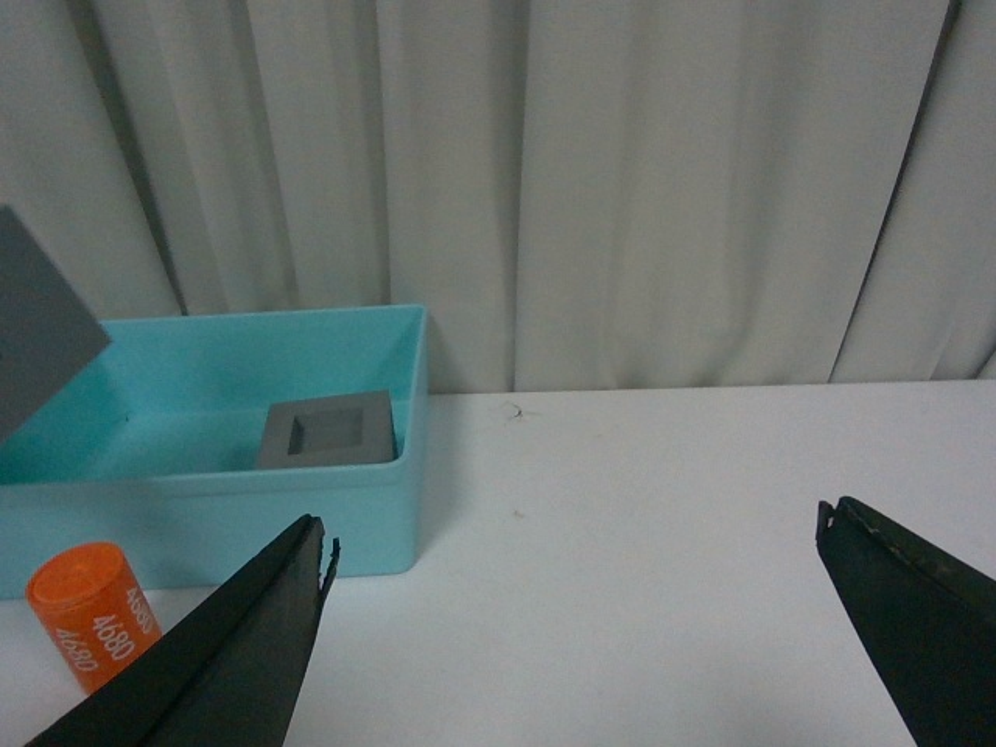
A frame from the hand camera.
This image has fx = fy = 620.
Right now, the orange cylinder at x=84, y=595 is 0.321 m from the gripper tips.
Right now, the gray cube at x=347, y=428 is 0.370 m from the gripper tips.
